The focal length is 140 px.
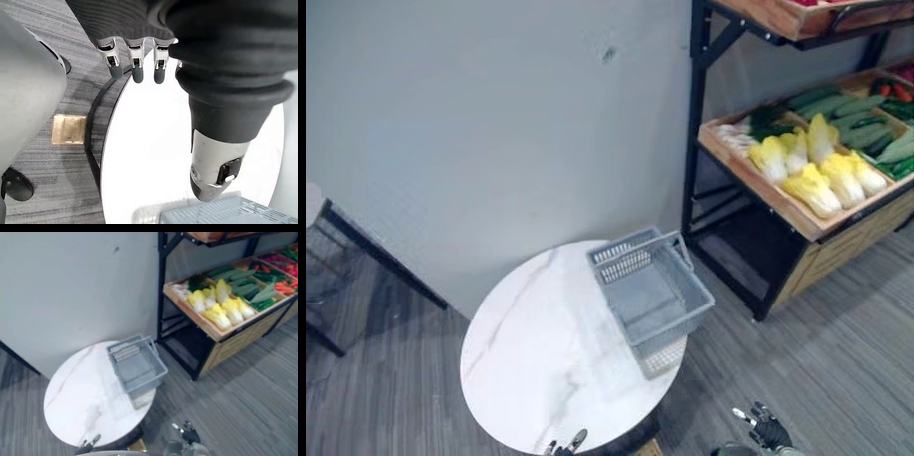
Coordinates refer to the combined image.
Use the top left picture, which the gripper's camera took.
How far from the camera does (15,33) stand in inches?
4.58

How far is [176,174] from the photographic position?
1.077 feet

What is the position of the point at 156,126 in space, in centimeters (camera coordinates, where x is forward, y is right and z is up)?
(29.2, 0.7, -2.1)

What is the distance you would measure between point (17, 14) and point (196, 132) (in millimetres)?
713

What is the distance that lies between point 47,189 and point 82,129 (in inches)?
9.56

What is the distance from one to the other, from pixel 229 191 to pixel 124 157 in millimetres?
313

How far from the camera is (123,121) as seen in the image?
0.26 metres

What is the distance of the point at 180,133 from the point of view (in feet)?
1.05

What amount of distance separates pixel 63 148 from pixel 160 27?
1.914 feet

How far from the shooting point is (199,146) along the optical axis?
0.08 metres

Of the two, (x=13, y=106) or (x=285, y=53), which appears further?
(x=13, y=106)

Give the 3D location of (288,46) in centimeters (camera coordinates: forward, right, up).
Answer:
(4.3, 4.2, 2.2)

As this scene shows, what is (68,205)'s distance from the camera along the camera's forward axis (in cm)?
53.4

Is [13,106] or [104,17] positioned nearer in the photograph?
[104,17]

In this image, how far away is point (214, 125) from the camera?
2.60 inches

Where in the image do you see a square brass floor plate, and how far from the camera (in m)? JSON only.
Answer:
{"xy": [69, 130], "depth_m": 0.526}

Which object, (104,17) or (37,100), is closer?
(104,17)

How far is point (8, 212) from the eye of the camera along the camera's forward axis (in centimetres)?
46.2
